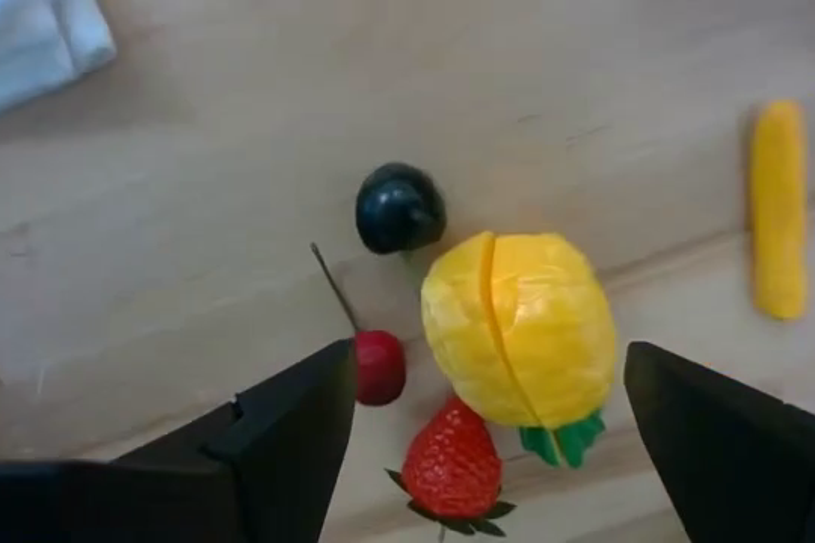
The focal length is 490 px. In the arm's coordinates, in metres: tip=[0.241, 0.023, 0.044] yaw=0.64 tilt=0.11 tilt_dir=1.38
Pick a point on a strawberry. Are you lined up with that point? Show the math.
Strawberry: pixel (452, 462)
Going straight down, the gripper lands at: (494, 359)
Gap right in the image ≈ -0.007 m
Gap up in the image ≈ -0.047 m
Image right, in the arm's axes = (cos(yaw), sin(yaw)) = (cos(0.64), sin(0.64)) = (0.802, 0.597)
Image up, in the arm's axes = (-sin(yaw), cos(yaw)) = (-0.597, 0.802)
Move = gap right × image right + gap up × image up = -0.007 × (0.802, 0.597) + (-0.047) × (-0.597, 0.802) = (0.022, -0.042) m
Goal = tip + move = (0.241, 0.023) + (0.022, -0.042) = (0.263, -0.019) m
Distance to move = √(0.022² + (-0.042)²) = 0.047 m
Lined up (within 0.02 m)? 0.047 ≥ 0.02, so no
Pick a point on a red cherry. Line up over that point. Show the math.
Red cherry: pixel (378, 367)
Going straight down, the gripper lands at: (494, 359)
Gap right in the image ≈ -0.028 m
Gap up in the image ≈ -0.016 m
Image right, in the arm's axes = (cos(yaw), sin(yaw)) = (cos(0.64), sin(0.64)) = (0.802, 0.597)
Image up, in the arm's axes = (-sin(yaw), cos(yaw)) = (-0.597, 0.802)
Move = gap right × image right + gap up × image up = -0.028 × (0.802, 0.597) + (-0.016) × (-0.597, 0.802) = (-0.013, -0.030) m
Goal = tip + move = (0.241, 0.023) + (-0.013, -0.030) = (0.228, -0.007) m
Distance to move = √((-0.013)² + (-0.030)²) = 0.033 m
Lined up already (within 0.02 m)? 0.033 ≥ 0.02, so no
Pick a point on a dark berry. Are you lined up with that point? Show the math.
Dark berry: pixel (400, 210)
Going straight down, the gripper lands at: (494, 359)
Gap right in the image ≈ -0.021 m
Gap up in the image ≈ 0.029 m
Image right, in the arm's axes = (cos(yaw), sin(yaw)) = (cos(0.64), sin(0.64)) = (0.802, 0.597)
Image up, in the arm's axes = (-sin(yaw), cos(yaw)) = (-0.597, 0.802)
Move = gap right × image right + gap up × image up = -0.021 × (0.802, 0.597) + 0.029 × (-0.597, 0.802) = (-0.034, 0.011) m
Goal = tip + move = (0.241, 0.023) + (-0.034, 0.011) = (0.207, 0.034) m
Distance to move = √((-0.034)² + 0.011²) = 0.036 m
Lined up (within 0.02 m)? 0.036 ≥ 0.02, so no
